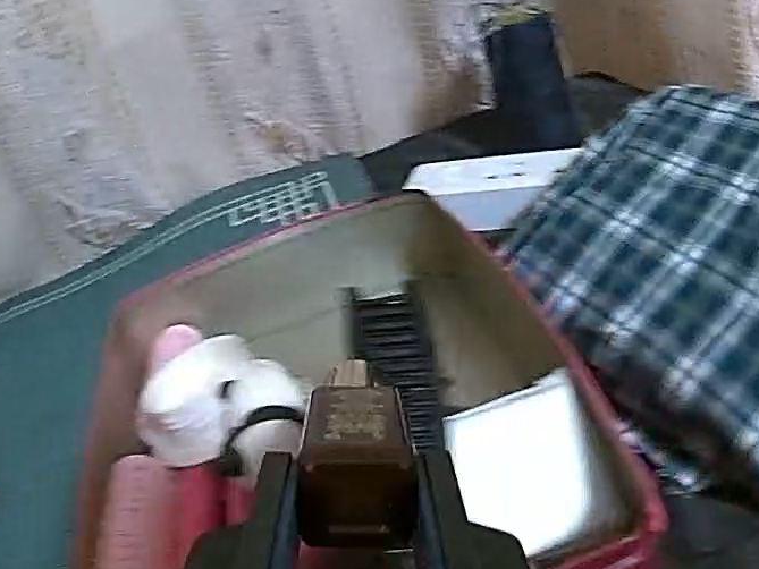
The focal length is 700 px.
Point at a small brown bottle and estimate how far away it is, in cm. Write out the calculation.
Location: (355, 464)
Edge pixels: (300, 454), (414, 454)
Apparent size = 414 - 300 = 114 px
Actual size: about 1.9 cm
Distance from the camera = focal length * actual size / apparent size = 700 * 1.9 / 114 = 11.7 cm
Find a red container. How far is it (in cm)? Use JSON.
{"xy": [273, 290], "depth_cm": 38.0}
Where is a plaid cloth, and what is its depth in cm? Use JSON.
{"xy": [740, 264], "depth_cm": 23.2}
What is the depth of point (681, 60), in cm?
45.4
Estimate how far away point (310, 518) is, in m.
0.11
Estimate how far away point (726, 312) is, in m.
0.23
